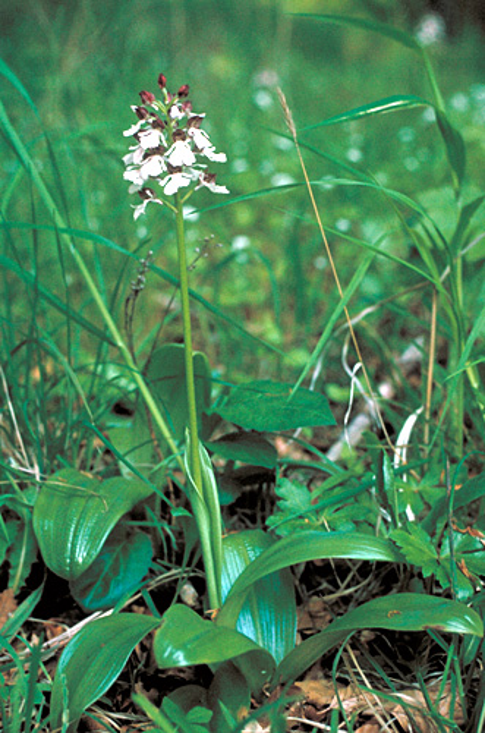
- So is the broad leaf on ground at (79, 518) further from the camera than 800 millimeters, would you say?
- no
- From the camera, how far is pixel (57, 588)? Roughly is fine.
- Maybe 60 centimeters.
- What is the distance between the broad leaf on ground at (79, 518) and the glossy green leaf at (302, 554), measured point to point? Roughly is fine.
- Best guess: 16 centimeters.
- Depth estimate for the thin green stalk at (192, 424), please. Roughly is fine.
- 49 centimeters from the camera.
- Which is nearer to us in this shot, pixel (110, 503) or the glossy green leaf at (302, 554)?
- That's the glossy green leaf at (302, 554).
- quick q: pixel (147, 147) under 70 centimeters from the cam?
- yes
